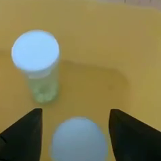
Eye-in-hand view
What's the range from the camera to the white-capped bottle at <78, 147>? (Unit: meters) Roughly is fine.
roughly 0.09 m
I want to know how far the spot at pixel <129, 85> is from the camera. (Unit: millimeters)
roughly 187 mm
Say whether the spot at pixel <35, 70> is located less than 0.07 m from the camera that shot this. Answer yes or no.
no
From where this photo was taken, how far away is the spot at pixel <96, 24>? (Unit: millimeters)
roughly 145 mm
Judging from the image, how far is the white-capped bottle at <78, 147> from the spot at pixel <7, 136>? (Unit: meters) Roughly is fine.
roughly 0.03 m
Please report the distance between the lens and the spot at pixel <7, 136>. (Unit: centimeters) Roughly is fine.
roughly 7 cm
